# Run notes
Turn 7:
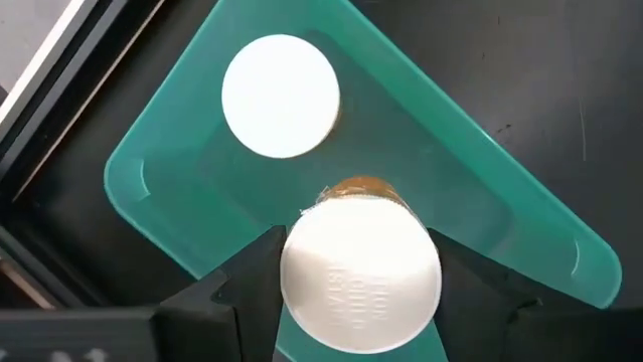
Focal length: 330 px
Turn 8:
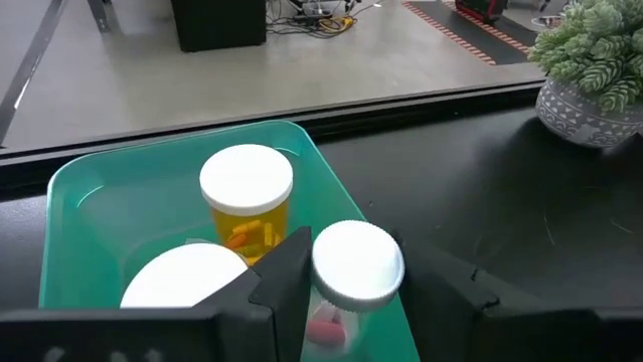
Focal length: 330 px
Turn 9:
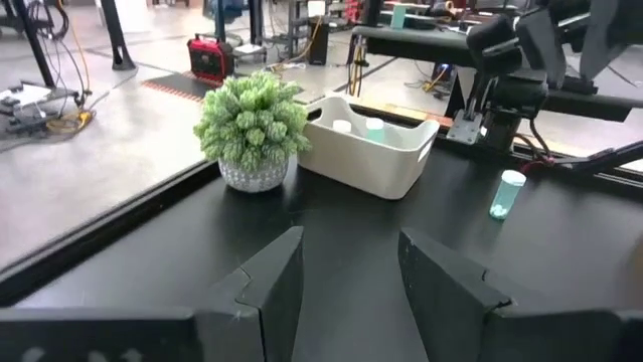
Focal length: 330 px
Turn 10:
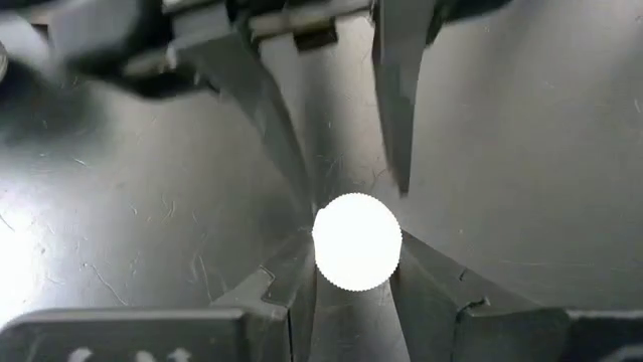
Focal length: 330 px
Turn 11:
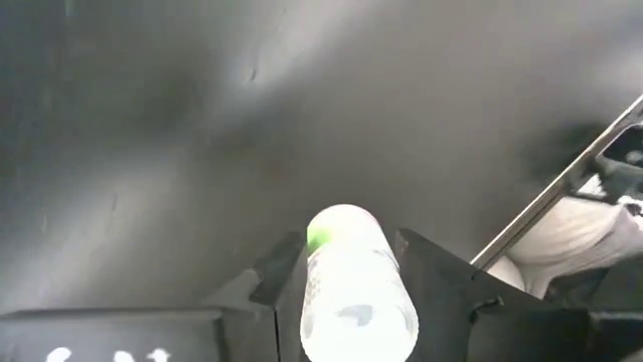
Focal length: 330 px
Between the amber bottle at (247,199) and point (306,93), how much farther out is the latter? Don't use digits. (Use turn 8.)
one hundred seventy-four centimetres
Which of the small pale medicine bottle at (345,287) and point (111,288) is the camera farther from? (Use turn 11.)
point (111,288)
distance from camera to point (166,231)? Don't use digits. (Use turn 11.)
eighteen centimetres
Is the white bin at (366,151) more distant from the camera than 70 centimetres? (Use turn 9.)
no
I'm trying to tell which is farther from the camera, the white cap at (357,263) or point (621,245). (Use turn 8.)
point (621,245)
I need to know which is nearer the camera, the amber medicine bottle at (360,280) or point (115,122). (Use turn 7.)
the amber medicine bottle at (360,280)
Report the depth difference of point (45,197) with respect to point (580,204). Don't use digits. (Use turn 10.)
four centimetres
